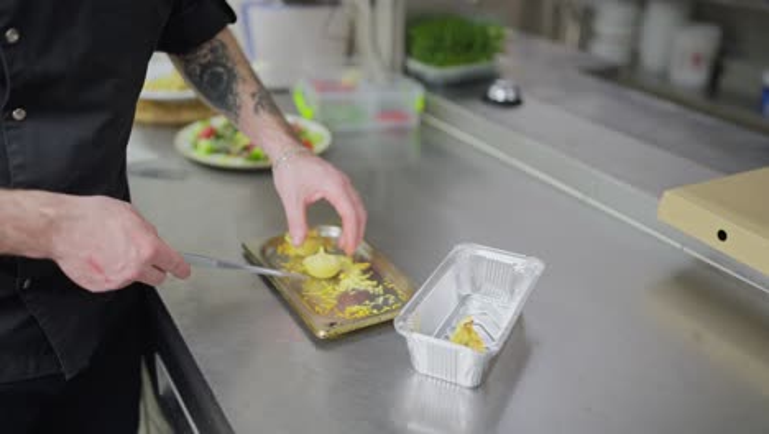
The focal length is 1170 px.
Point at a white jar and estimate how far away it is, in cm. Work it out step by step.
Position in the image: (694, 55)
Edge pixels: (682, 86), (705, 23)
Size in pixels = √((705 - 682)² + (86 - 23)²) = 67 px
Physical size ≈ 16.6 cm
Depth = focal length × physical size / size in pixels = 1170 × 16.6 / 67 = 289.9 cm
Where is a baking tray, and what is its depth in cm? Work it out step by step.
Position in the image: (336, 316)
Edge pixels: (244, 255), (403, 304)
Size in pixels = √((403 - 244)² + (304 - 255)²) = 166 px
Physical size ≈ 21.0 cm
Depth = focal length × physical size / size in pixels = 1170 × 21.0 / 166 = 148.0 cm
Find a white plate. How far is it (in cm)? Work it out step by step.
Position in the image: (237, 160)
Edge pixels: (176, 150), (331, 138)
Size in pixels = √((331 - 176)² + (150 - 138)²) = 155 px
Physical size ≈ 25.4 cm
Depth = focal length × physical size / size in pixels = 1170 × 25.4 / 155 = 191.7 cm
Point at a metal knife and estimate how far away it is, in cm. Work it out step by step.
Position in the image: (237, 267)
Edge pixels: (183, 257), (306, 277)
Size in pixels = √((306 - 183)² + (277 - 257)²) = 125 px
Physical size ≈ 15.2 cm
Depth = focal length × physical size / size in pixels = 1170 × 15.2 / 125 = 142.3 cm
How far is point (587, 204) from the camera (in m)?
1.757
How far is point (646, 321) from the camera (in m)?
1.466
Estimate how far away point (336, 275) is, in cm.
150.8
